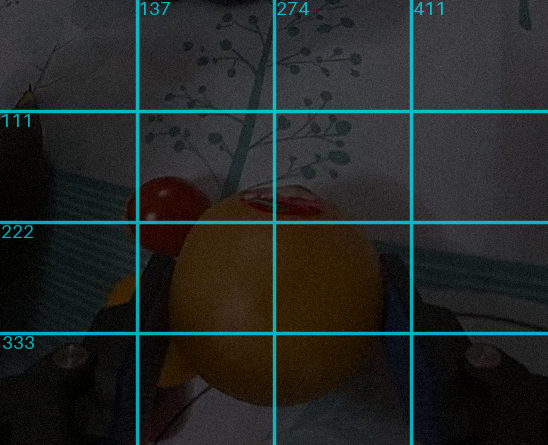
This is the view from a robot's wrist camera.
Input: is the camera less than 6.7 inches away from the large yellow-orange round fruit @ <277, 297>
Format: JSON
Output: {"answer": true}
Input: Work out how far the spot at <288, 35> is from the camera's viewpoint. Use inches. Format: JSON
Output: {"answer_in": 7}
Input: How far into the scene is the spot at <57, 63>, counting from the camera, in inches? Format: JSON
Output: {"answer_in": 8}
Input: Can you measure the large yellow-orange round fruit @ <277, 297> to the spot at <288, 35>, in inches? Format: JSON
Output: {"answer_in": 5}
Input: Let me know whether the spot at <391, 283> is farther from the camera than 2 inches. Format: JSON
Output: {"answer": true}
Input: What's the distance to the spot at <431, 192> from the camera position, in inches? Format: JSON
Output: {"answer_in": 6}
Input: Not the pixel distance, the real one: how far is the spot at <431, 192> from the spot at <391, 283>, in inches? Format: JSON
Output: {"answer_in": 2}
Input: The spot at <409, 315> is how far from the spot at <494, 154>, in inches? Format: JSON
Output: {"answer_in": 3}
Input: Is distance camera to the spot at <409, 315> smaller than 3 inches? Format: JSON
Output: {"answer": false}
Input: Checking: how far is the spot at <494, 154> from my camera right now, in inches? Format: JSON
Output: {"answer_in": 5}
